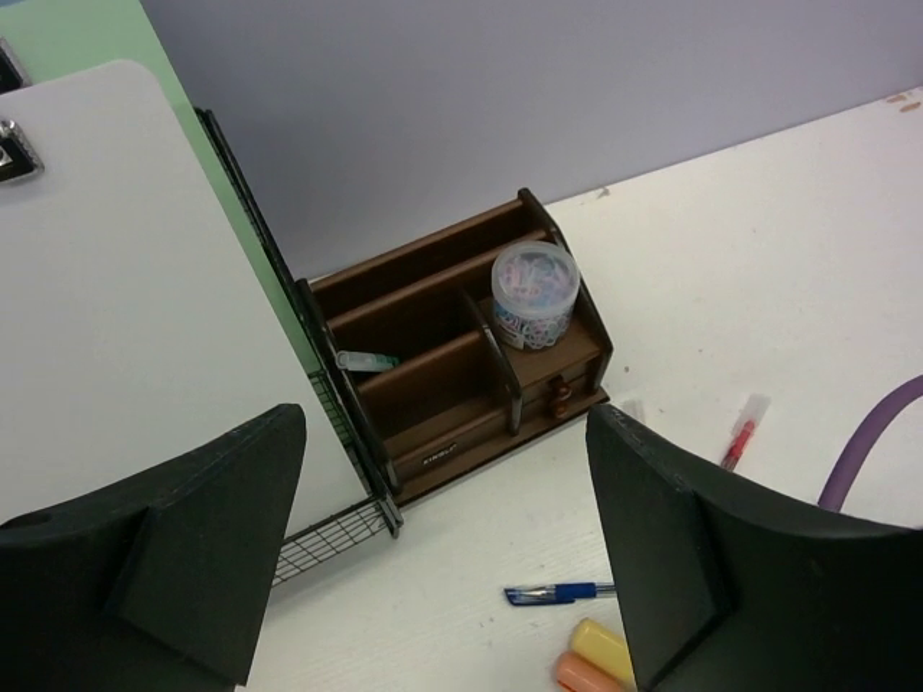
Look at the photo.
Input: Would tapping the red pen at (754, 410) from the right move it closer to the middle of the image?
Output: yes
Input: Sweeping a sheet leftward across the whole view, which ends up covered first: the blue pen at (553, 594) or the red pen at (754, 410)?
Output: the red pen
